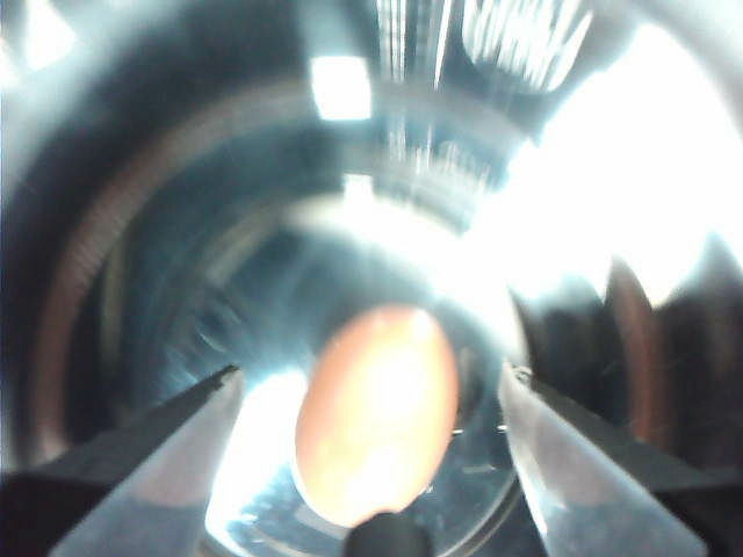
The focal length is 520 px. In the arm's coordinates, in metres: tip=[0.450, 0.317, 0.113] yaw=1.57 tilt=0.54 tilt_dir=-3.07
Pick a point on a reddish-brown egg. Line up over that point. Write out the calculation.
Reddish-brown egg: at (375, 412)
Going straight down, the gripper lands at: (383, 375)
Offset right in the image ≈ -0.002 m
Offset up in the image ≈ -0.011 m
Image right, in the arm's axes = (cos(yaw), sin(yaw)) = (cos(1.57), sin(1.57)) = (0.001, 1.000)
Image up, in the arm's axes = (-sin(yaw), cos(yaw)) = (-1.000, 0.001)
Move = offset right · image right + offset up · image up = -0.002 · (0.001, 1.000) + (-0.011) · (-1.000, 0.001) = (0.011, -0.002) m
New position = tip + move = (0.450, 0.317) + (0.011, -0.002) = (0.461, 0.315) m
Length of the move = √(0.011² + (-0.002)²) = 0.011 m
Lined up before moving (within 0.02 m)? 0.011 < 0.02, so yes
